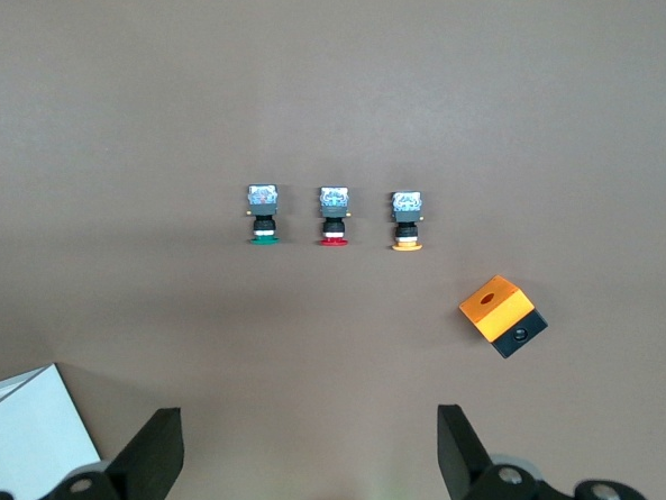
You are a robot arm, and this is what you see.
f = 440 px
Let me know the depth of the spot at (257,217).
56.8cm
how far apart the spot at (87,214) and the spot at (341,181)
34.6cm
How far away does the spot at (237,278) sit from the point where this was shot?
60.4cm
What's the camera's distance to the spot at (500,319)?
53.8cm
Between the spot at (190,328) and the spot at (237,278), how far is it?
10.2cm
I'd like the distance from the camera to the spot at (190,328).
61.8cm
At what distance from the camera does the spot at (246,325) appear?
61.8cm
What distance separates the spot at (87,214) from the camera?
58.6cm
